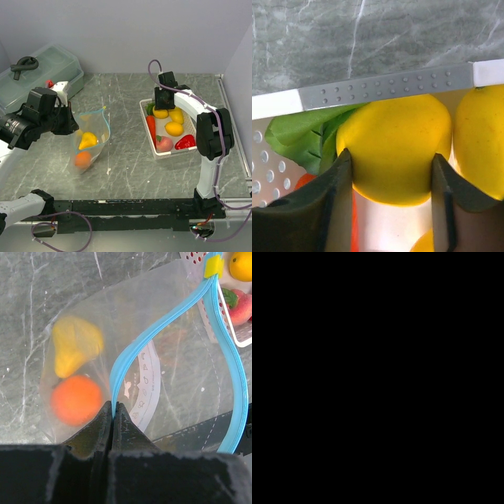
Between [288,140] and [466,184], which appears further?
[288,140]

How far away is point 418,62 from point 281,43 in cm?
10.5

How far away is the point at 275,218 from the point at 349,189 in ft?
0.146

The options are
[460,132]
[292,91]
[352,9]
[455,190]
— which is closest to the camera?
[455,190]

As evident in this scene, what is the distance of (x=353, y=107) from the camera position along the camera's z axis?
14.4 cm

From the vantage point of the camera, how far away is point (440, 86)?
10.7cm

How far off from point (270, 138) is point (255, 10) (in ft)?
0.339

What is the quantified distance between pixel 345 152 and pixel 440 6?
0.125m

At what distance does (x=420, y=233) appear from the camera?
22.1cm

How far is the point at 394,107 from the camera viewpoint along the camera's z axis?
13.8 cm

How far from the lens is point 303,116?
14.0cm

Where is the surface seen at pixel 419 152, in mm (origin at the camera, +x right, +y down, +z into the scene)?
(23, 15, 130)

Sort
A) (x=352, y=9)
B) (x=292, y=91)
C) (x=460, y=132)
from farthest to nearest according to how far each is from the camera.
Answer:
(x=352, y=9), (x=460, y=132), (x=292, y=91)

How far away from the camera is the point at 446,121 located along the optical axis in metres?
0.144

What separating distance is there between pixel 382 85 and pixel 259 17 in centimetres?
13.5

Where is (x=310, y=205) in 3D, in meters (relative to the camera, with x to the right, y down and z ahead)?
(-0.019, 0.022, 0.071)

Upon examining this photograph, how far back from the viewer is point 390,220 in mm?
222

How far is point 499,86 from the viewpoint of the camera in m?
0.139

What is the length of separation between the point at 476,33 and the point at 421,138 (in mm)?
100

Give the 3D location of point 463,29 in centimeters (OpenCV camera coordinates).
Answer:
(6.4, -7.1, 17.4)

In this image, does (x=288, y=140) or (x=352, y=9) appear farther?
(x=352, y=9)

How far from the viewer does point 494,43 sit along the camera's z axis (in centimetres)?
17.4

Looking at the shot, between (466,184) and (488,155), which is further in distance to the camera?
(488,155)
